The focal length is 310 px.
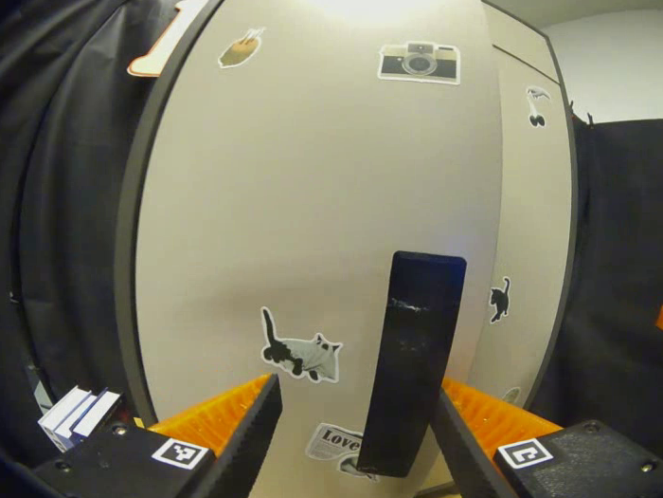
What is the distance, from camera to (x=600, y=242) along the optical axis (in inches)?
21.61

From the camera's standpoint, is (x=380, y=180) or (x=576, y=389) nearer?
(x=380, y=180)

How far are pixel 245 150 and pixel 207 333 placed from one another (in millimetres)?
127

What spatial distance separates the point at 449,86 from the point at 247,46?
144mm

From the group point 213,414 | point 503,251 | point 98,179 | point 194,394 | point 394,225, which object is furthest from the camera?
point 98,179

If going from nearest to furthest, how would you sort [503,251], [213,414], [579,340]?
[213,414], [503,251], [579,340]

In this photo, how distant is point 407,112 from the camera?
0.140 metres

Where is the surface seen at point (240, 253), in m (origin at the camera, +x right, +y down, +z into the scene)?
(-0.051, 0.003, 0.164)

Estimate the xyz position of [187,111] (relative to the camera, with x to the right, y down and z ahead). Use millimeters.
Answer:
(-104, -109, 176)

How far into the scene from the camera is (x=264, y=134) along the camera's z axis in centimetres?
16.0

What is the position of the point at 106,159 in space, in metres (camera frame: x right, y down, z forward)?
(-0.450, -0.197, 0.454)

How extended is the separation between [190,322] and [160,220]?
78 mm

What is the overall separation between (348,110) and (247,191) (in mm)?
75

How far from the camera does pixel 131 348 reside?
0.190 meters

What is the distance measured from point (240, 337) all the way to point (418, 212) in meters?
0.126

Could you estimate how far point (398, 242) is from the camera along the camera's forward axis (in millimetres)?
143

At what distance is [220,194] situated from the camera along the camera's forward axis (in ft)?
0.547

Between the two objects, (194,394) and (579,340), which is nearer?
(194,394)

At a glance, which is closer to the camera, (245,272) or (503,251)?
(245,272)

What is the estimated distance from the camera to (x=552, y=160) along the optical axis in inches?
11.74

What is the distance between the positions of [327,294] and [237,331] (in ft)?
0.203

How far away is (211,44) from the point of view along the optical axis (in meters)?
0.174

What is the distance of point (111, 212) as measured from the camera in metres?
0.476
